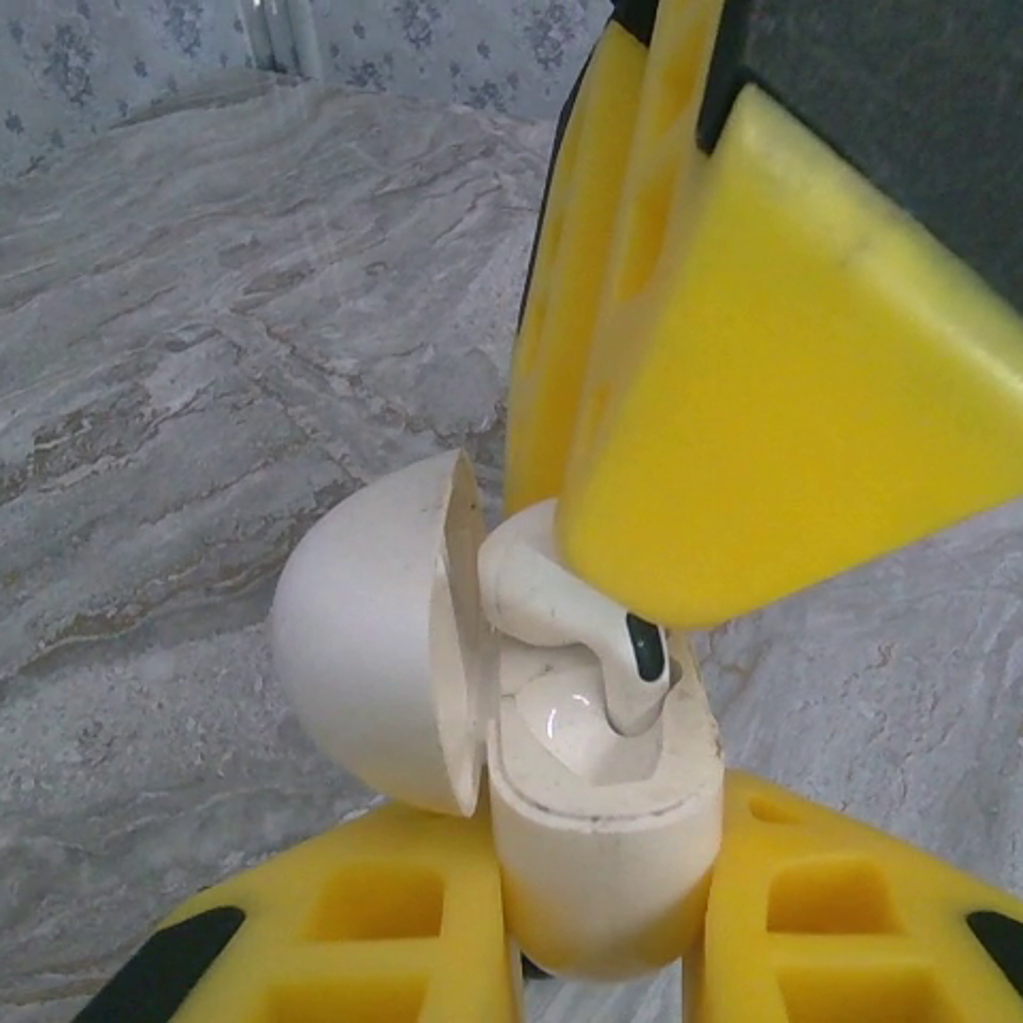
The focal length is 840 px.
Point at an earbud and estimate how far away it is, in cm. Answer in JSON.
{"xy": [540, 606], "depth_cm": 7.1}
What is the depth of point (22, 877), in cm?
22.5
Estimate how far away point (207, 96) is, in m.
0.62
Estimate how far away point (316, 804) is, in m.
0.24
